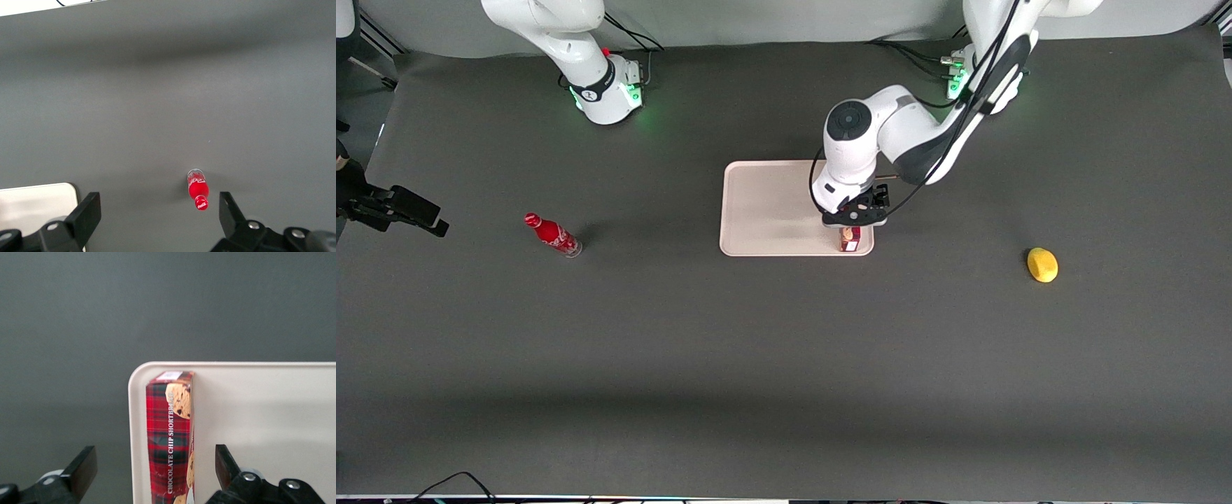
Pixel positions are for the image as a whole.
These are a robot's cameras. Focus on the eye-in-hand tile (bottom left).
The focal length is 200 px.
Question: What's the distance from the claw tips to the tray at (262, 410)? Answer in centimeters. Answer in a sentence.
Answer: The gap between the jaw tips and the tray at (262, 410) is about 13.9cm.

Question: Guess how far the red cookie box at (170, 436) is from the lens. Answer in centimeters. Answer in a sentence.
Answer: The image puts the red cookie box at (170, 436) at a depth of 14.9cm.

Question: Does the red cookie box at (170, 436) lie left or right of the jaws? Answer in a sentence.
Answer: Aligning the TCP with the red cookie box at (170, 436) requires a shift to the right.

